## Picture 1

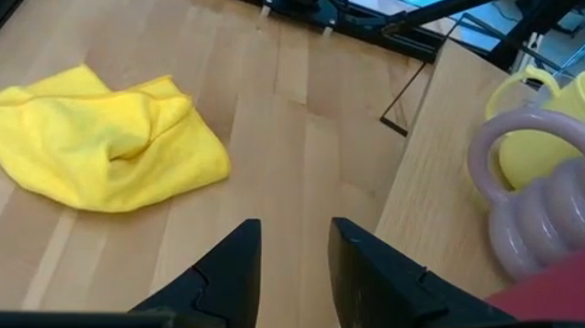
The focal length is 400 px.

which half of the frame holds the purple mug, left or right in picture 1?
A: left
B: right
B: right

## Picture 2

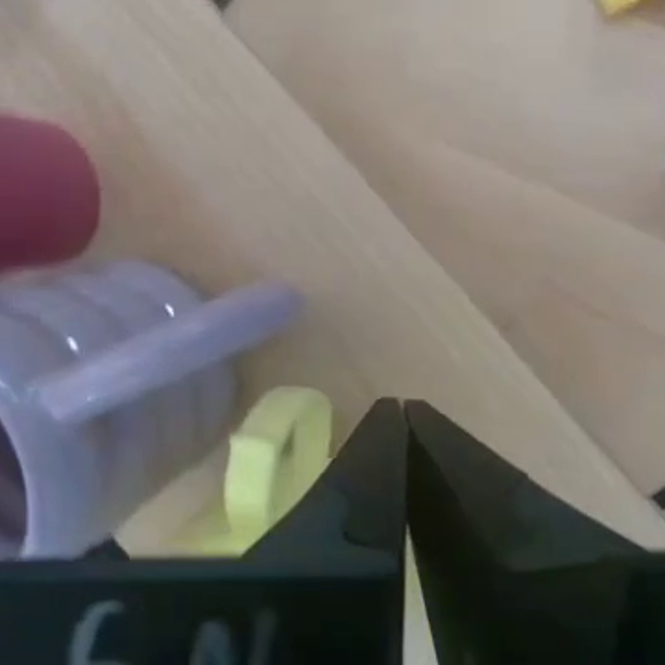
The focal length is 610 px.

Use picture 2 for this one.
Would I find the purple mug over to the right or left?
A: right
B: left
B: left

